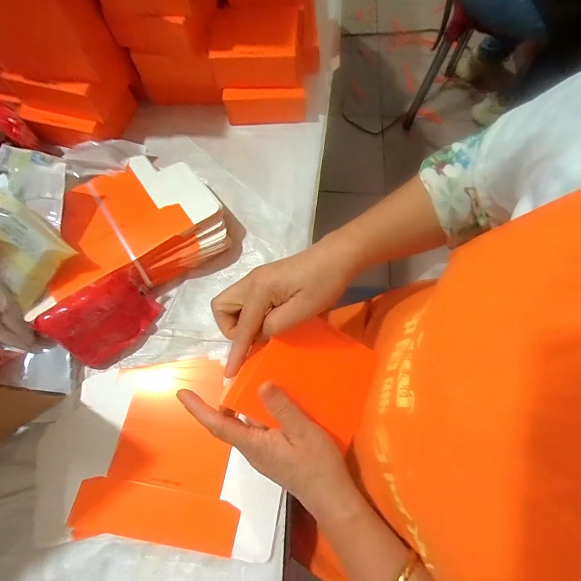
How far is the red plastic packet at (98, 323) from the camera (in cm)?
39.3
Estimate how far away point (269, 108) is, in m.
0.534
